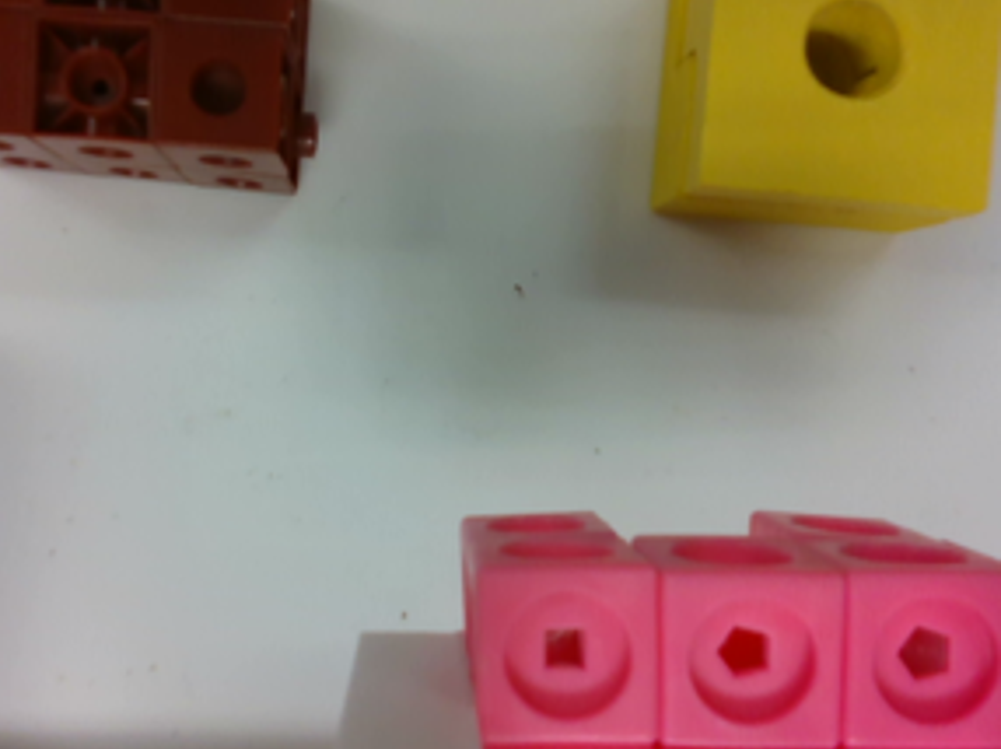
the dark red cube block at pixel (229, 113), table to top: 1.5 in.
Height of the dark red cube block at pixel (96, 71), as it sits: 1.5 in.
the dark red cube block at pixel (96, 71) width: 0.7 in.
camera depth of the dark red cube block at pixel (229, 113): 6.6 in.
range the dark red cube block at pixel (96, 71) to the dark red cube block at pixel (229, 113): 0.9 in.
